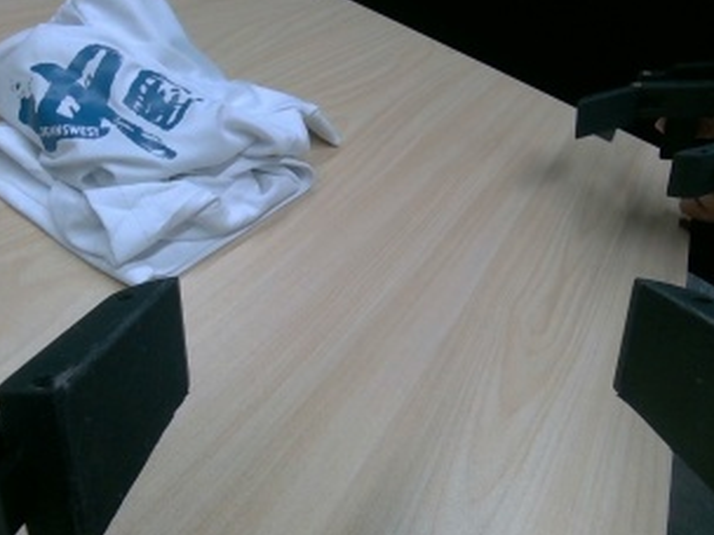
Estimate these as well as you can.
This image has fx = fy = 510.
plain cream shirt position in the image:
No plain cream shirt in this image.
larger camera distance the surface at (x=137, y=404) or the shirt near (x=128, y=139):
The shirt near (x=128, y=139).
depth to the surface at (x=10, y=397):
60 mm.
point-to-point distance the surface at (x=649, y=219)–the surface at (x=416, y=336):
227 mm.
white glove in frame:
NO.
